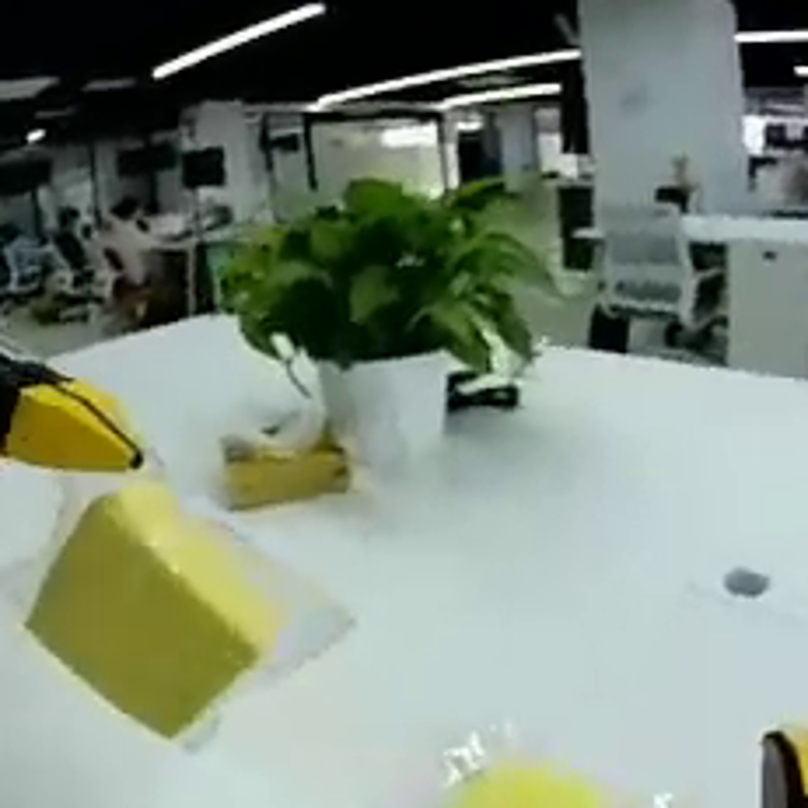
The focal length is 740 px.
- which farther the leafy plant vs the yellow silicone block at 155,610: the leafy plant
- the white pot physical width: 133 mm
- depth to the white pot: 809 mm
